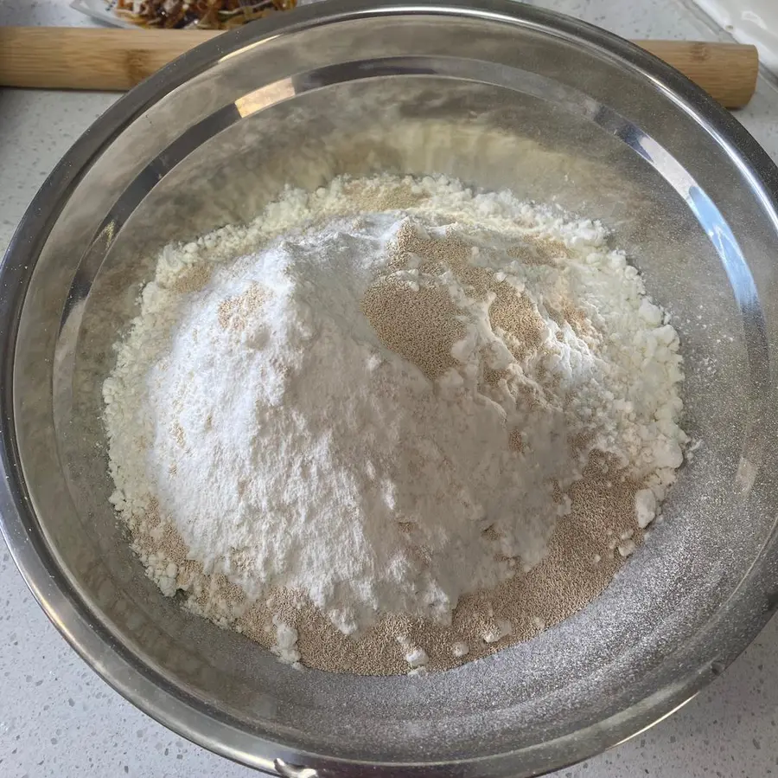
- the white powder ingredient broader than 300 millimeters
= No
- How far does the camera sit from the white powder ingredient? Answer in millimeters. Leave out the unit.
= 351
